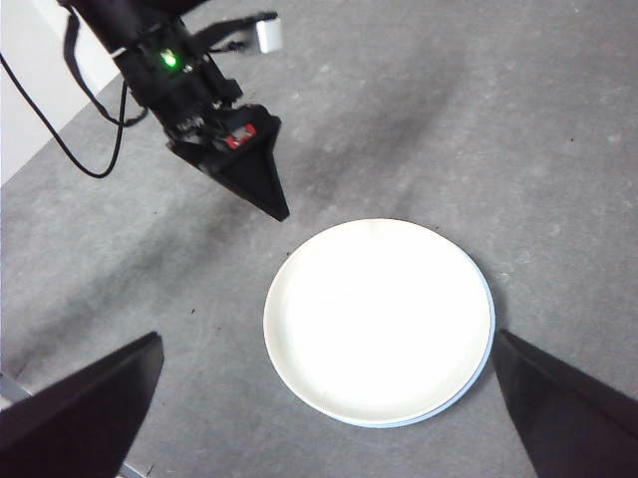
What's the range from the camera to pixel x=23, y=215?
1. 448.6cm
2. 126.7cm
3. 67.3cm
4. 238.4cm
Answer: 3
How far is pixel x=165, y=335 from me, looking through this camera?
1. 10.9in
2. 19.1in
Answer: 2
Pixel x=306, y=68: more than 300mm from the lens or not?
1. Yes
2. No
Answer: 1
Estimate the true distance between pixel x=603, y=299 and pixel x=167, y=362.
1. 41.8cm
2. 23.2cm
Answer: 1
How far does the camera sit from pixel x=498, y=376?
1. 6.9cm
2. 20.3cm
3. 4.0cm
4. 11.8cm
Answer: 4
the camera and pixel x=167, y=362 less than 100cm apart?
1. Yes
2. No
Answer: 1
